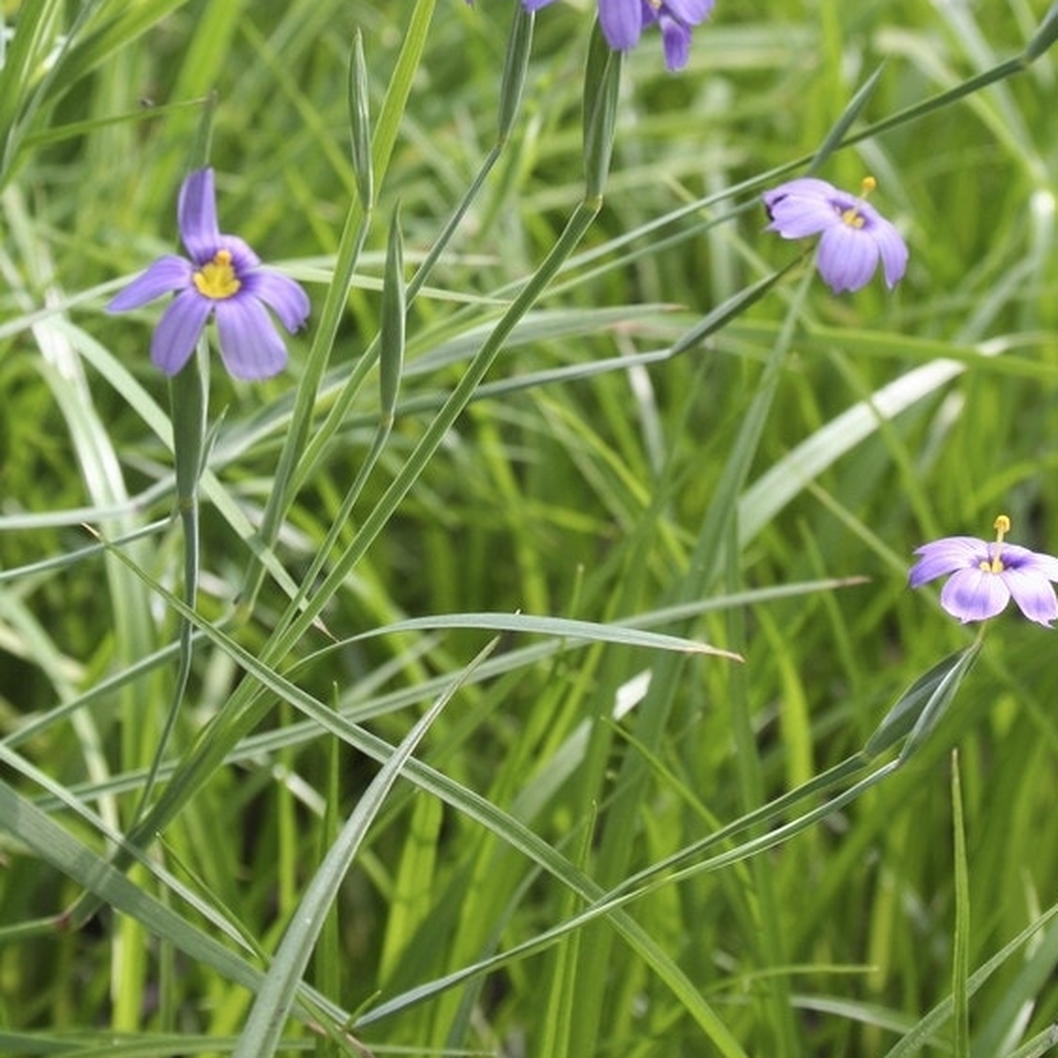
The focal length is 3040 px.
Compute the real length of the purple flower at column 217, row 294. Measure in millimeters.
Approx. 19 millimeters.

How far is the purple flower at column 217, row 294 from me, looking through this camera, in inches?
Approx. 11.1 inches.

